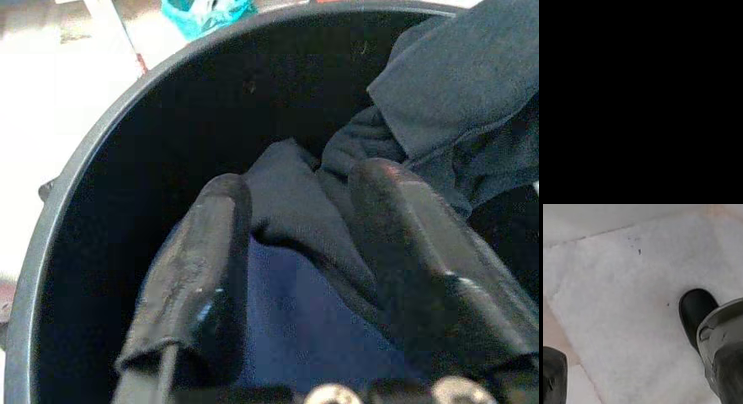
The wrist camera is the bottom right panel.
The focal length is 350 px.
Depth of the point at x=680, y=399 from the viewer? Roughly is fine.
632 millimetres
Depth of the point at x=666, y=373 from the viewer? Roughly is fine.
630 millimetres
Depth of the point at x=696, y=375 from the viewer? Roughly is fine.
628 millimetres
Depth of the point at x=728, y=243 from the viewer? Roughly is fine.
614 millimetres
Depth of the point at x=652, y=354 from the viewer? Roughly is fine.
629 millimetres
